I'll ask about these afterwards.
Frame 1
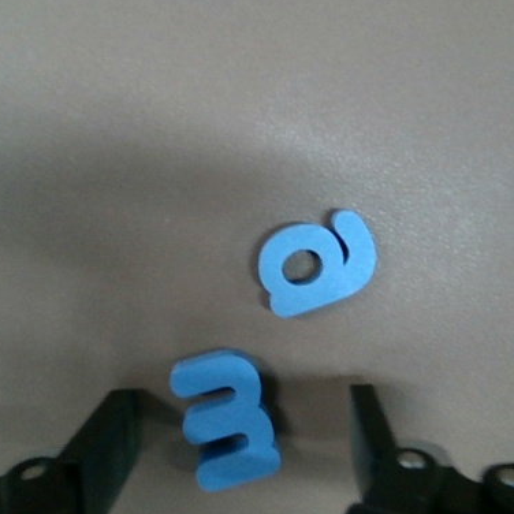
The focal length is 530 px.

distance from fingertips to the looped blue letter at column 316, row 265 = 51 mm
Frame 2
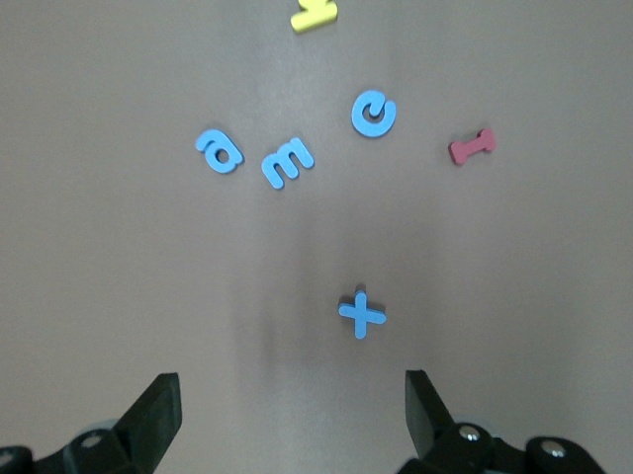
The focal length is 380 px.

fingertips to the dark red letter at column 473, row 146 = 125 mm to the right / 113 mm up / 128 mm forward
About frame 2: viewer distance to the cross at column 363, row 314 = 300 mm
